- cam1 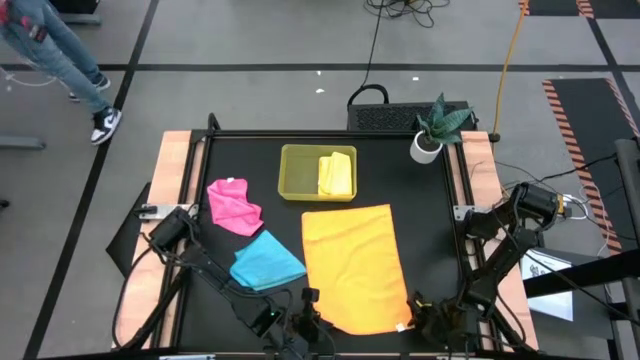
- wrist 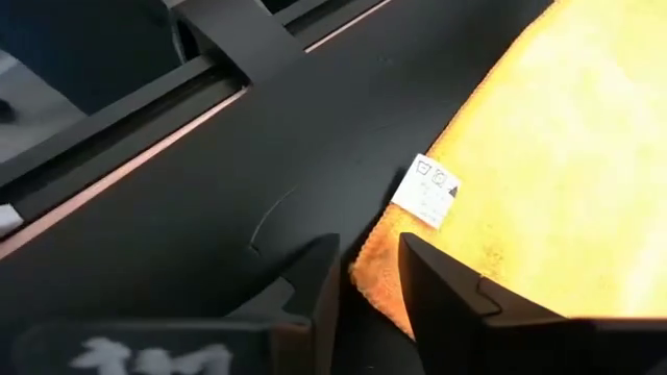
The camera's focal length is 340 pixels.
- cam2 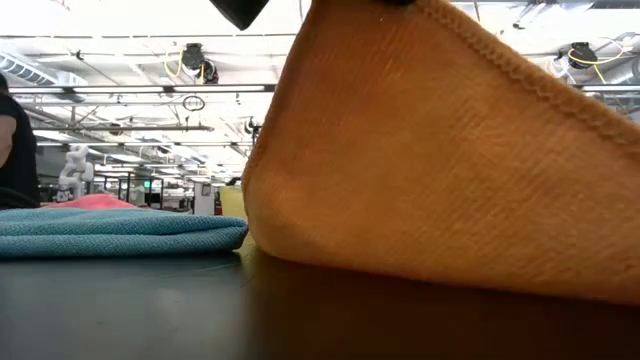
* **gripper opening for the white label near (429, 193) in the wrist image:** 20mm
